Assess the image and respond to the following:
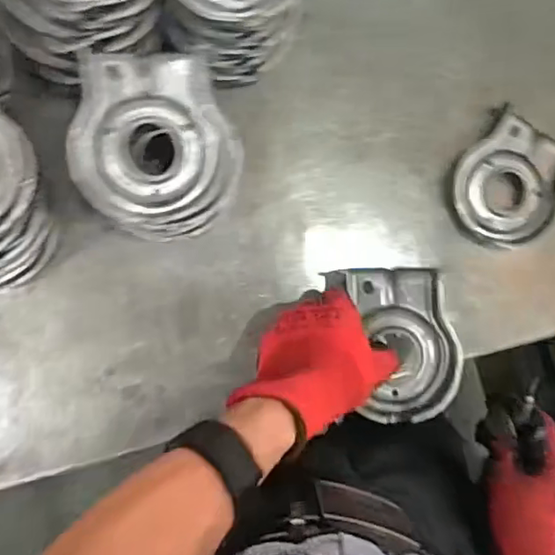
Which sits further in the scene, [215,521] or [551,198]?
[551,198]

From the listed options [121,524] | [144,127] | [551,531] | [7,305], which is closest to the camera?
[121,524]

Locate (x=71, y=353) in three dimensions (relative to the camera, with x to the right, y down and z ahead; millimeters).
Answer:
(-174, 62, 513)

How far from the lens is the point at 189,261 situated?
0.520m

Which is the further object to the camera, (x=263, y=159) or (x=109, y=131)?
(x=263, y=159)

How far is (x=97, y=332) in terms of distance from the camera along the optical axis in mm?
513

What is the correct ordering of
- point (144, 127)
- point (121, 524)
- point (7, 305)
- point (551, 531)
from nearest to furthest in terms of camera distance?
point (121, 524), point (144, 127), point (551, 531), point (7, 305)

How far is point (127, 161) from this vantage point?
0.409 m

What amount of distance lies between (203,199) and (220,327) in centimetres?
14.4

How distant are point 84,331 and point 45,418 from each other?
0.256 ft

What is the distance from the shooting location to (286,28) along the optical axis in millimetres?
474

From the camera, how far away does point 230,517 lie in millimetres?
318

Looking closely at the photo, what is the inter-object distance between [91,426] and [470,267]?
0.366 metres

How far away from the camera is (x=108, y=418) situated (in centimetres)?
51.2

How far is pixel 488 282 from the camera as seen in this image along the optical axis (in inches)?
21.38

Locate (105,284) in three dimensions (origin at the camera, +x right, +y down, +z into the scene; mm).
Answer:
(-147, 4, 513)

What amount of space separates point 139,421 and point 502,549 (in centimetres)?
31.1

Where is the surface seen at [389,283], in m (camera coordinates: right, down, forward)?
(0.097, 0.004, 0.496)

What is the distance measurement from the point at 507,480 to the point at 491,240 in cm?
20.4

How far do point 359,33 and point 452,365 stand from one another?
31.8cm

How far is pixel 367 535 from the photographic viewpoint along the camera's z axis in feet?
1.247

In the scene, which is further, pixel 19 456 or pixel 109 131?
pixel 19 456

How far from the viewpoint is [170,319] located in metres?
0.520
